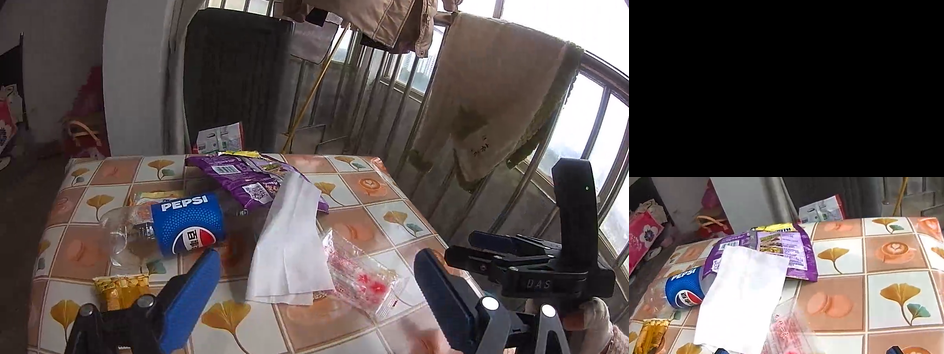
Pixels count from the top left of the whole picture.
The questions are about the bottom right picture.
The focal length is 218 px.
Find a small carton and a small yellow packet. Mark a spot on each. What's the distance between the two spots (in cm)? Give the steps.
Small carton: at (821, 210), depth ≈ 95.1 cm
Small yellow packet: at (651, 337), depth ≈ 29.3 cm
Difference across the image ≈ 57.0 cm
Depth difference = 95.1 − 29.3 = 65.8 cm
Distance = √(difference across the image² + depth difference²) = √(57.0² + 65.8²) = 87.1 cm
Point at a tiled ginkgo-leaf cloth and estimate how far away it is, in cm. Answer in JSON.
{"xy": [903, 260], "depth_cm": 30.2}
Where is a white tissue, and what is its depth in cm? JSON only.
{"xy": [744, 299], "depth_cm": 28.3}
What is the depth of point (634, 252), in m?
1.634
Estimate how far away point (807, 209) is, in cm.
94.9
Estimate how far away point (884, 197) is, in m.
1.416
